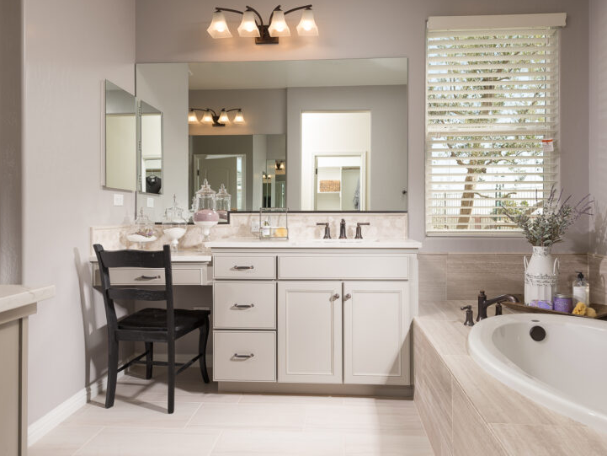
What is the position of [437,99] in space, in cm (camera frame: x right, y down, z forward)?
(87, -83, 292)

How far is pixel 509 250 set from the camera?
9.54ft

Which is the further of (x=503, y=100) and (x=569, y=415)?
(x=503, y=100)

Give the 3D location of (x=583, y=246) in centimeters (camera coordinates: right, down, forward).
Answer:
(178, 12, 285)

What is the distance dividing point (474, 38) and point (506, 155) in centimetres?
78

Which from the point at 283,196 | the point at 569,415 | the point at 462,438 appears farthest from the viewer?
the point at 283,196

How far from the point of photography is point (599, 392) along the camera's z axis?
1.87 metres

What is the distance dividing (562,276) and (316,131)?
1.83 meters

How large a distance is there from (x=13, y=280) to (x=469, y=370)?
194 cm

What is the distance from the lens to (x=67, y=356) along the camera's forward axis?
2.36m

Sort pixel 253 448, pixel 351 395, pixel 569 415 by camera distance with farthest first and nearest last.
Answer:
pixel 351 395
pixel 253 448
pixel 569 415

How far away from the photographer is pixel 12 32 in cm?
203

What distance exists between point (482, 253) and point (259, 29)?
2.06 metres

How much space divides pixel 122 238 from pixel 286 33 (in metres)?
1.68

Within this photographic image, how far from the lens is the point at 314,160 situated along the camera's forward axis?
3039 mm

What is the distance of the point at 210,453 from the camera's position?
198 centimetres

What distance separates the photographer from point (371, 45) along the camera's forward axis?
2.94 metres

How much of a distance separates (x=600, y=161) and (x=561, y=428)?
213 centimetres

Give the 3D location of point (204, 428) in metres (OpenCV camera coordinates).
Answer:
(-0.47, 0.96, 2.21)

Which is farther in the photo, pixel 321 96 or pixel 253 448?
pixel 321 96

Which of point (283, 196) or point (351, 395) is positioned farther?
point (283, 196)

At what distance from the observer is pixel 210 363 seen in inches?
120

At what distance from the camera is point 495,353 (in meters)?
1.64
